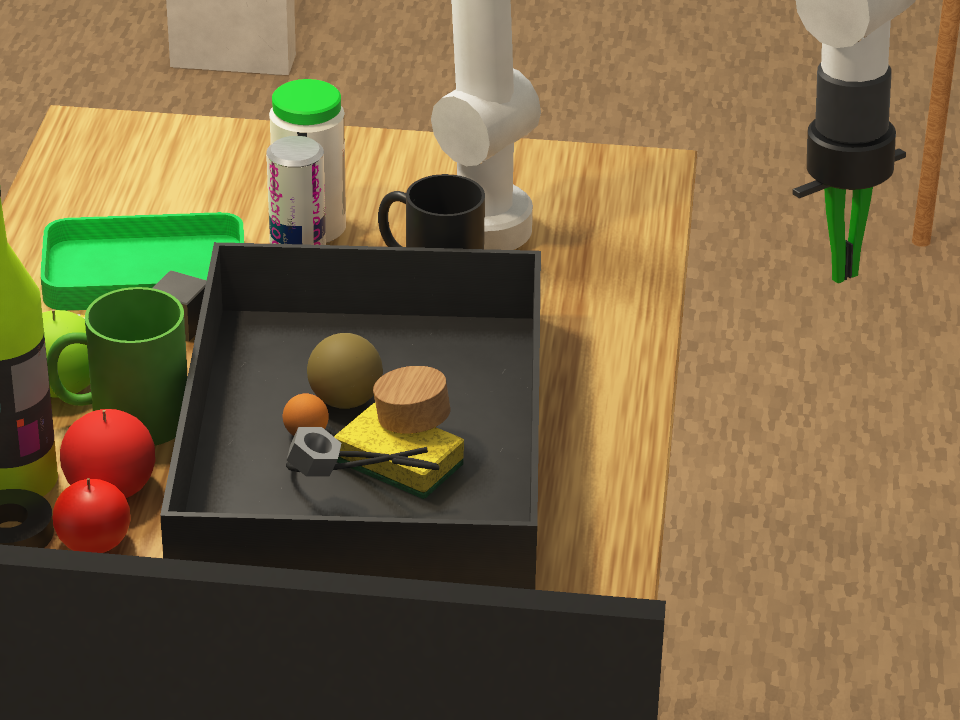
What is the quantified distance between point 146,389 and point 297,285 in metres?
0.24

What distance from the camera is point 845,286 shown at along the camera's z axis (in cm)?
396.8

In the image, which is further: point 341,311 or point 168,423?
point 341,311

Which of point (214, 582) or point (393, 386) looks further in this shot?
point (393, 386)

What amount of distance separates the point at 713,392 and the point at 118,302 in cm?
156.5

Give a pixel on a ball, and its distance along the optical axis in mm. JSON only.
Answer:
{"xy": [305, 413], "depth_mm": 2300}

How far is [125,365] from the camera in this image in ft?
7.44

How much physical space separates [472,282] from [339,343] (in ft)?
0.60

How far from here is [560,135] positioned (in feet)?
14.15

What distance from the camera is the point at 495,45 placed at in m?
2.46

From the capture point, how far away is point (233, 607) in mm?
1787

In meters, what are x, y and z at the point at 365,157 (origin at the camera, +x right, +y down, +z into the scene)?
(-0.117, -0.206, 2.718)

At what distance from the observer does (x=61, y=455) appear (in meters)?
2.23

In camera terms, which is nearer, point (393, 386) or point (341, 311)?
point (393, 386)

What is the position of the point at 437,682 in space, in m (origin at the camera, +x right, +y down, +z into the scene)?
(-0.029, 0.218, 1.805)

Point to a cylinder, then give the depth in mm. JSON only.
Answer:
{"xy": [411, 399], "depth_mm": 2266}

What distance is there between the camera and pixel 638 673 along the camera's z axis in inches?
70.08

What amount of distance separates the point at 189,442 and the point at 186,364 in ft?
0.29

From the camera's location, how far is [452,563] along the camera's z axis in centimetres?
214.3
